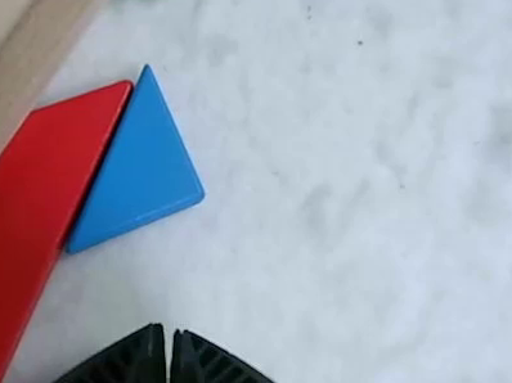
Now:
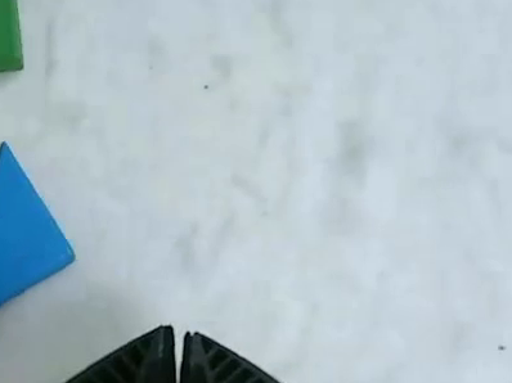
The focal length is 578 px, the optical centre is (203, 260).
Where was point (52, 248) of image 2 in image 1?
[182, 183]
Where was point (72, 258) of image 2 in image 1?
[202, 197]
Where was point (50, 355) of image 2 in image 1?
[163, 294]
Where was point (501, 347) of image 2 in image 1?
out of view
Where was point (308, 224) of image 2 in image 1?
[445, 205]
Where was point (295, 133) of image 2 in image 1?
[446, 106]
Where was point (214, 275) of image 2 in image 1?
[339, 242]
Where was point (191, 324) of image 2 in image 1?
[308, 288]
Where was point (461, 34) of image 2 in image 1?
out of view
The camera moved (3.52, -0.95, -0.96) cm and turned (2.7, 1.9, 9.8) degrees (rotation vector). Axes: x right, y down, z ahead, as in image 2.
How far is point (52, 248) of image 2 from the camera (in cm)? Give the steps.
Same point in image 1: (182, 183)
Lens distortion: small
Corrected for the turn = (182, 183) rotated by (-2.7, -1.9, -9.8) degrees = (153, 217)
Shift in x = 153 - 52 = 101 px
Pixels from centre = 153 - 203 = -50 px
Depth = (focal length × move right - pixels from centre × move ahead) / shift = (578 × 3.52 - (-50) × (-0.96)) / 101 = (2034.56 - 48) / 101 = 1986.56 / 101 = 19.7 cm
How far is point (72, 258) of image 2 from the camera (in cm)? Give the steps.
Same point in image 1: (202, 197)
Lens distortion: small
Corrected for the turn = (202, 197) rotated by (-2.7, -1.9, -9.8) degrees = (175, 227)
Shift in x = 175 - 72 = 103 px
Pixels from centre = 175 - 203 = -28 px
Depth = (focal length × move right - pixels from centre × move ahead) / shift = (578 × 3.52 - (-28) × (-0.96)) / 103 = (2034.56 - 26.88) / 103 = 2007.68 / 103 = 19.5 cm
